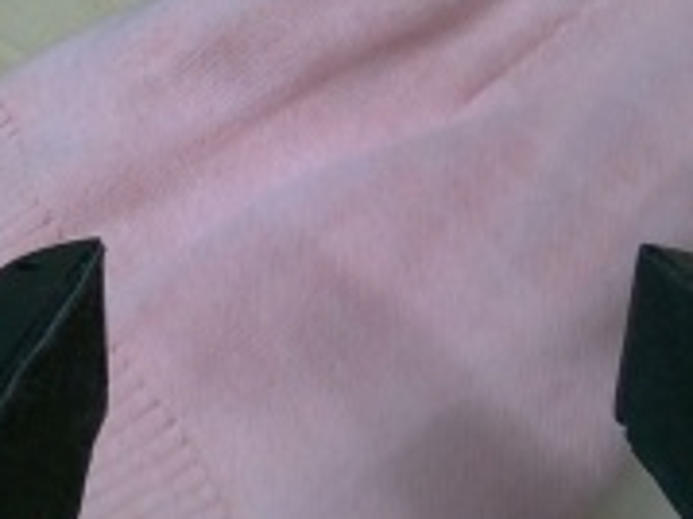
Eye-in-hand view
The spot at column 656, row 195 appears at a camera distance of seventeen centimetres.
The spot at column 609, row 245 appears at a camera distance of seventeen centimetres.
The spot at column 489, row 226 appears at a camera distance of seventeen centimetres.
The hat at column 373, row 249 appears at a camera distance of eighteen centimetres.
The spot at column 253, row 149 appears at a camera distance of twenty centimetres.
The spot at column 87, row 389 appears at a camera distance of nine centimetres.
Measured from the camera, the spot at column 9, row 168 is twenty-two centimetres away.
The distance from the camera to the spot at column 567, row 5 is nineteen centimetres.
